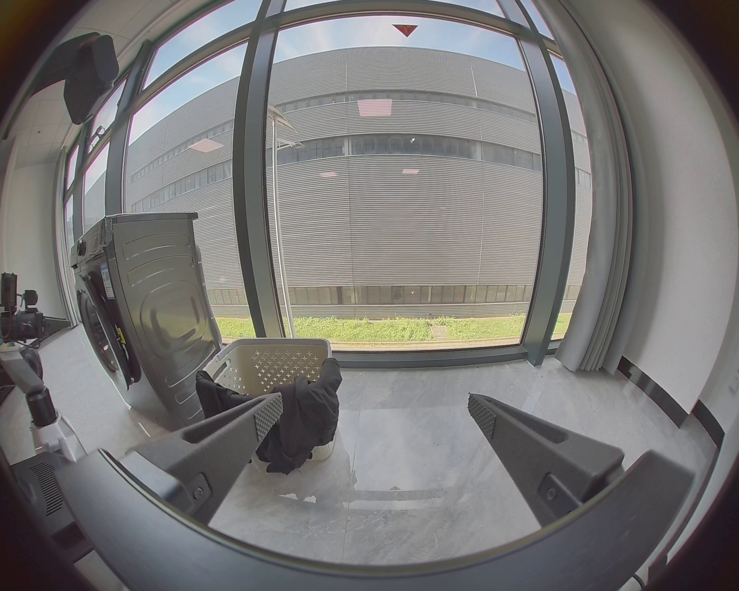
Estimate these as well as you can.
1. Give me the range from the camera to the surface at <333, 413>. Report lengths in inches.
It's 16.3 in away.
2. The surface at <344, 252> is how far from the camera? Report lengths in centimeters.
92.4 cm from the camera.
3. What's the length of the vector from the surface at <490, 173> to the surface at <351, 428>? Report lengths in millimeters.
Around 1265 mm.
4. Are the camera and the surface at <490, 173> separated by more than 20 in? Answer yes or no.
yes
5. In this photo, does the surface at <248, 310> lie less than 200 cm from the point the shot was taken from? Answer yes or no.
yes
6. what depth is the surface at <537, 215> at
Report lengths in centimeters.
Around 82.1 cm.
